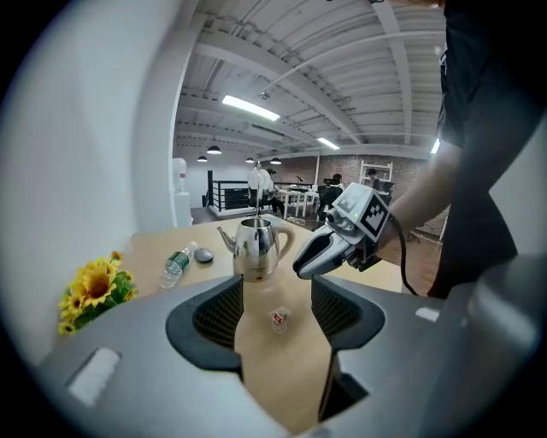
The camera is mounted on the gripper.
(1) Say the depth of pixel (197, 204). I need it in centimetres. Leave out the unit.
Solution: 499.5
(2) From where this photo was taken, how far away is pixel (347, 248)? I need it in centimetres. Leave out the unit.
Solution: 18.9
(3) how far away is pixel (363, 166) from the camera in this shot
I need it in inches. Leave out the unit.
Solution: 153.9
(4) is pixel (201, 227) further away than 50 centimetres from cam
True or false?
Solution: True
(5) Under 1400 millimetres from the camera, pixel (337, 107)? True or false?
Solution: False
